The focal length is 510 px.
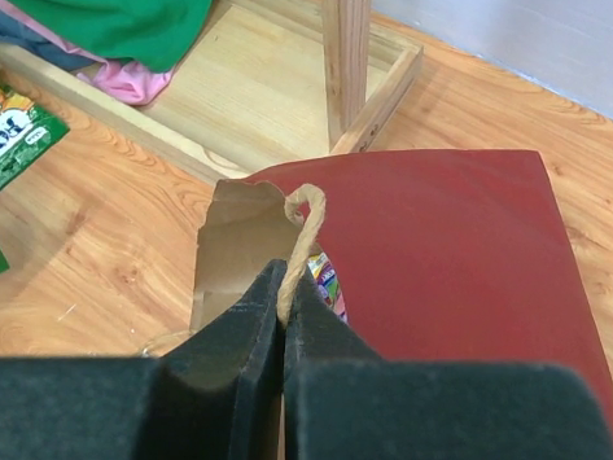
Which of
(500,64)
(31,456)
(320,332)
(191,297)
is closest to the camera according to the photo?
(31,456)

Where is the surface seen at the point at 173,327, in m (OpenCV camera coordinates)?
(-0.126, 0.091, 0.480)

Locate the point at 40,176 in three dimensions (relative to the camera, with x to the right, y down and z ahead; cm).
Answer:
(-29.6, -5.9, 55.7)

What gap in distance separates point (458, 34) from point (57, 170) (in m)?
0.481

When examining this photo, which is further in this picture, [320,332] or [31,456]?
[320,332]

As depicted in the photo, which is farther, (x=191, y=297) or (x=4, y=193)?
(x=4, y=193)

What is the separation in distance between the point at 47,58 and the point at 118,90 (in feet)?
0.309

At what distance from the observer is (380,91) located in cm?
50.6

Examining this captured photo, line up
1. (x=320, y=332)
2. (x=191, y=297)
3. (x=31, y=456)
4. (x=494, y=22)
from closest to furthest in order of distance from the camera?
(x=31, y=456)
(x=320, y=332)
(x=191, y=297)
(x=494, y=22)

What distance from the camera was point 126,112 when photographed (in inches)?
20.42

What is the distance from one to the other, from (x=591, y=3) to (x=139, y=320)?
51.4cm

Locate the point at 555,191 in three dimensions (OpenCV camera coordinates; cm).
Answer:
(25.2, -3.9, 50.5)

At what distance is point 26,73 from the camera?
57.5 cm

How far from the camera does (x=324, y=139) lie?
1.784 feet

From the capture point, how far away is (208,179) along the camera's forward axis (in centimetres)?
52.2

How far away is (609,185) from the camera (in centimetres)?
50.2

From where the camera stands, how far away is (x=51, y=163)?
563 mm

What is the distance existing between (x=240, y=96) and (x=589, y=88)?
0.379m

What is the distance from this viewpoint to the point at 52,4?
510mm

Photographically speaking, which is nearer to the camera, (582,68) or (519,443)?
(519,443)

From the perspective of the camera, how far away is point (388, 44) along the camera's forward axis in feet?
1.754

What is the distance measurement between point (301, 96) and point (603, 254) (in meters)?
0.350

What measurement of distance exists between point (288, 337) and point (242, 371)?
0.022 m
